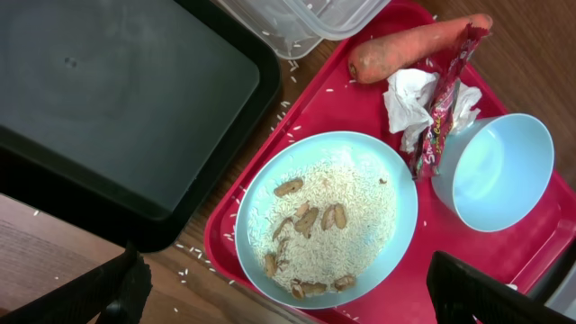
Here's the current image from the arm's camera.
**What distance is the black tray at 118,99 from the camera at?**
22.8 centimeters

**I'm trying to aim at the black tray at 118,99 — tell me the sideways and up/down shift.**
13.3 centimeters left, then 1.7 centimeters up

